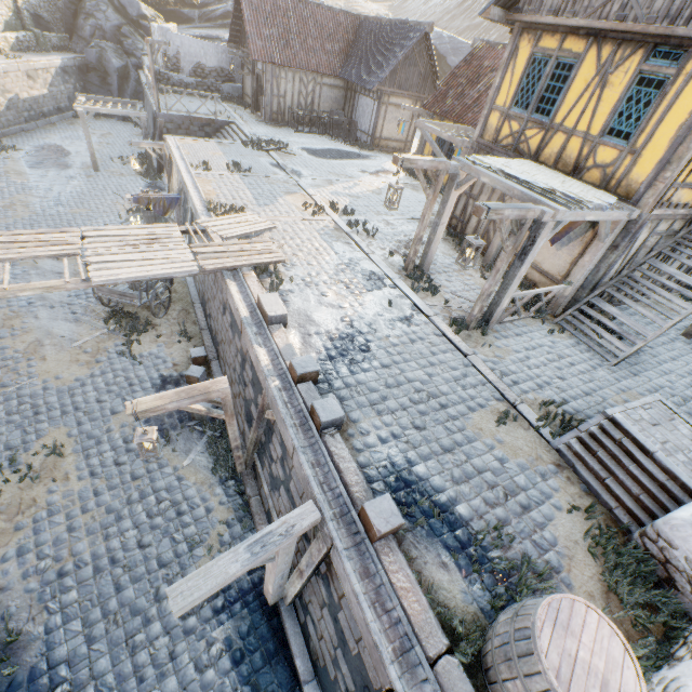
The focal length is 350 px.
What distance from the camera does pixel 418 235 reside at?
30.6 ft

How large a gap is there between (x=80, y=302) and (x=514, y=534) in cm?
1347

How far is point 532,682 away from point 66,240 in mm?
10455

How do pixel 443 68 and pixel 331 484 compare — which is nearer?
pixel 331 484

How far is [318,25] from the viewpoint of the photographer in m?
21.0

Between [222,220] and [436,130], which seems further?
[436,130]

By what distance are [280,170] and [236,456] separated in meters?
12.7

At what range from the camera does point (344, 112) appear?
910 inches

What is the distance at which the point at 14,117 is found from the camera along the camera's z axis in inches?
833

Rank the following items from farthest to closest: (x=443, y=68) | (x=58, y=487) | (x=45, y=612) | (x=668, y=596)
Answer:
(x=443, y=68), (x=58, y=487), (x=45, y=612), (x=668, y=596)

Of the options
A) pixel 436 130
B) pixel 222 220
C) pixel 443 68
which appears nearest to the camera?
pixel 222 220

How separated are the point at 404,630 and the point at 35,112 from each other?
33616 millimetres

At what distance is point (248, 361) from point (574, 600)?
6.56 meters

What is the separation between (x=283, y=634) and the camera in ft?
19.9

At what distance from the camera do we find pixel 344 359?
6836 mm

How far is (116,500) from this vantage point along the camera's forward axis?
721cm

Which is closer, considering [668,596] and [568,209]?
[668,596]

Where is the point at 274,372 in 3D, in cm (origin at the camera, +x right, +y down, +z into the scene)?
(-129, 48, 622)

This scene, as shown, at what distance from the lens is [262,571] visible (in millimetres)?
6754

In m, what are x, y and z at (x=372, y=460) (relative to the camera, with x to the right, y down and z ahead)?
(0.40, 1.74, 5.29)

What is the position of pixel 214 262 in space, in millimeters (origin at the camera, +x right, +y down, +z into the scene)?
(-3070, -1958, 8086)

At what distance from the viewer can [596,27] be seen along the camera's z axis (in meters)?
7.88

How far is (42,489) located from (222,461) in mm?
3488
